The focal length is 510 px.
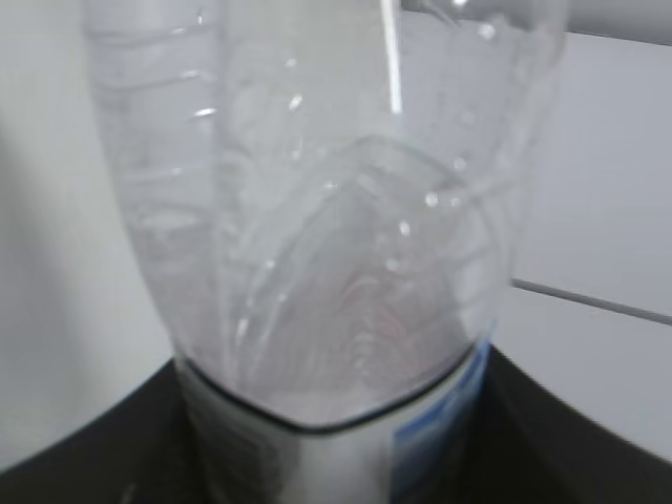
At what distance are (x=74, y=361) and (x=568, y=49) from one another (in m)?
0.389

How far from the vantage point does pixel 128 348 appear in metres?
0.307

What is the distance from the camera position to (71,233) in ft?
0.791

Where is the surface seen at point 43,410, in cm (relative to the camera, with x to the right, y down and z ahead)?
(-13.8, 8.3, 24.4)

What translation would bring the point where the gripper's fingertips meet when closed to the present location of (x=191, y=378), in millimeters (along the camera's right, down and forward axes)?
(-24, -1, -33)

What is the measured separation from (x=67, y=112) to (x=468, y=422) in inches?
8.52

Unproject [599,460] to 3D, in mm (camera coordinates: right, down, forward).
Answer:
(32, 28, 64)

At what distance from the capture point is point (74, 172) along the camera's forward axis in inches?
9.38

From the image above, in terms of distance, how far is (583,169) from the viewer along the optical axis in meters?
0.383

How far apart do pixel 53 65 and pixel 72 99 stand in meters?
0.019

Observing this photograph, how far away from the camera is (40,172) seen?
0.712 feet

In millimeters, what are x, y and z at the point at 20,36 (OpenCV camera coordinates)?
(-117, -73, 191)

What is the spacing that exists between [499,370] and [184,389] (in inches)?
2.09

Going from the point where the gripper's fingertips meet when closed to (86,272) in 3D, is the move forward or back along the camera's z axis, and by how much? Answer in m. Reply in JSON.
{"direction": "forward", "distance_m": 0.136}

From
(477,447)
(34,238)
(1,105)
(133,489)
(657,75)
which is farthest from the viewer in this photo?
(657,75)

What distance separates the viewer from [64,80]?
223mm

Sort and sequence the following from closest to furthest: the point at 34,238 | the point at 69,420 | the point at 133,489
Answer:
the point at 133,489 → the point at 34,238 → the point at 69,420

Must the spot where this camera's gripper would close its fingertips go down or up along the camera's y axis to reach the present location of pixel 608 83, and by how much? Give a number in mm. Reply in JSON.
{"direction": "up", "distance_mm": 136}

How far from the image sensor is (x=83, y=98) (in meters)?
0.237

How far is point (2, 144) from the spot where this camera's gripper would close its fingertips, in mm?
156

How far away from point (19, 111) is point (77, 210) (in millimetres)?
56

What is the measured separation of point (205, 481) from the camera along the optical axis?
3.46 inches

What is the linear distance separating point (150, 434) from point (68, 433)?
0.237m

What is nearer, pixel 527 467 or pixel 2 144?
pixel 527 467

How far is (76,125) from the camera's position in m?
0.235

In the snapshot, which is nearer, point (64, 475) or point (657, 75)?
point (64, 475)

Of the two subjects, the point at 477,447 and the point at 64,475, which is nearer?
the point at 64,475
